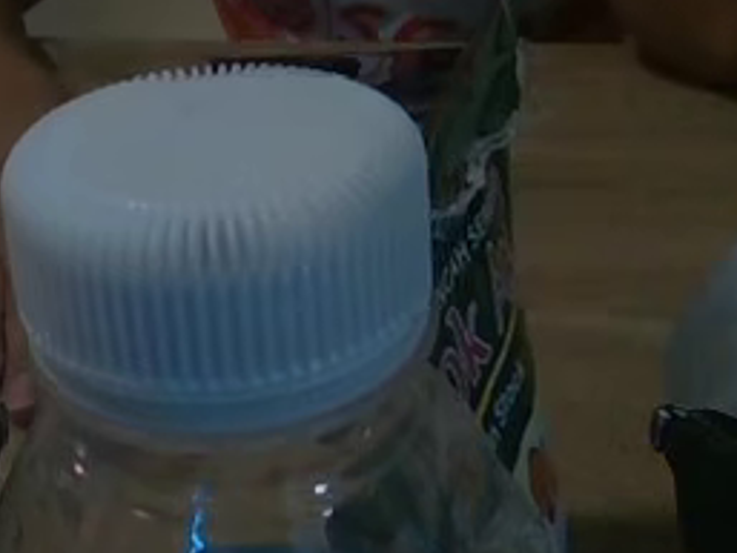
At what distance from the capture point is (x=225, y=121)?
0.283 feet

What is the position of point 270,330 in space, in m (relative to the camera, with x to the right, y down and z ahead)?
(-0.006, 0.003, 0.076)

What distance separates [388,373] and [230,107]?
2.5 centimetres

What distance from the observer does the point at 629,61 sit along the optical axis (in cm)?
45.7

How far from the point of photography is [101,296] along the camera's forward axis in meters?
0.079

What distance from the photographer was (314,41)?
0.592m

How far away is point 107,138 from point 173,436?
0.023 metres

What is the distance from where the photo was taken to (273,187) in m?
0.078

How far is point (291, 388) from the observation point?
7.7 centimetres

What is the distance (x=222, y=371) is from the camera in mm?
77

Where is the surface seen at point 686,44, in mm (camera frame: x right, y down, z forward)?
(114, -85, 428)

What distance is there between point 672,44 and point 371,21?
18.7 centimetres

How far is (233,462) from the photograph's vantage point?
78 mm

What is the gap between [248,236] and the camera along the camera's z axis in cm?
7.5

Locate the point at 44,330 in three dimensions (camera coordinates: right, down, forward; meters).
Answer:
(-0.024, 0.004, 0.084)
